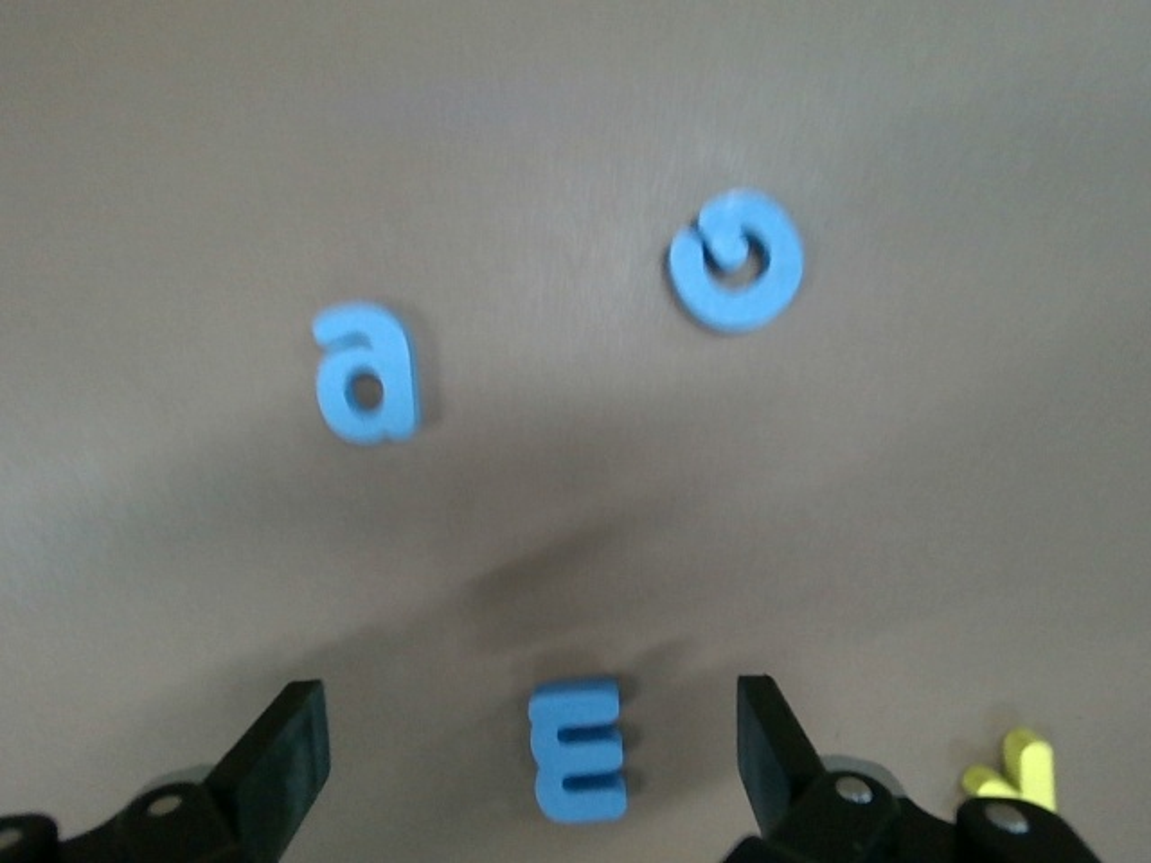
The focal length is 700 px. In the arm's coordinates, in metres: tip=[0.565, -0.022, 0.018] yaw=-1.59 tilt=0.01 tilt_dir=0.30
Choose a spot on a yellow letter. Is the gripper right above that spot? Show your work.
Yellow letter: at (1038, 774)
Where the gripper would land: (539, 646)
Error right in the image ≈ 0.135 m
Error up in the image ≈ -0.035 m
Image right, in the arm's axes = (cos(yaw), sin(yaw)) = (cos(-1.59), sin(-1.59)) = (-0.019, -1.000)
Image up, in the arm's axes = (-sin(yaw), cos(yaw)) = (1.000, -0.019)
Move = error right · image right + error up · image up = 0.135 · (-0.019, -1.000) + (-0.035) · (1.000, -0.019) = (-0.038, -0.134) m
New position = tip + move = (0.565, -0.022) + (-0.038, -0.134) = (0.527, -0.156) m
Distance to move = √((-0.038)² + (-0.134)²) = 0.139 m
Lined up (within 0.02 m)? 0.139 ≥ 0.02, so no
